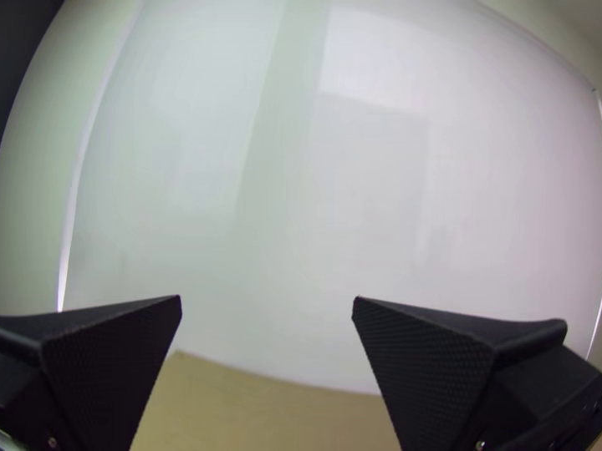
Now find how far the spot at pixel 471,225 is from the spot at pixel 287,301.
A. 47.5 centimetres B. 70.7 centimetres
A
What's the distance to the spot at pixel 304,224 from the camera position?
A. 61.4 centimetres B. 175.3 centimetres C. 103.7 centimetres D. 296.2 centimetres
A
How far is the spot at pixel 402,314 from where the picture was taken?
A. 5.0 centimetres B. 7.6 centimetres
B
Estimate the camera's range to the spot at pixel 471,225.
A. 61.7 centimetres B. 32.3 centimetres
A
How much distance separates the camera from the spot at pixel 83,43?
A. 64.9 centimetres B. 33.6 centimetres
A
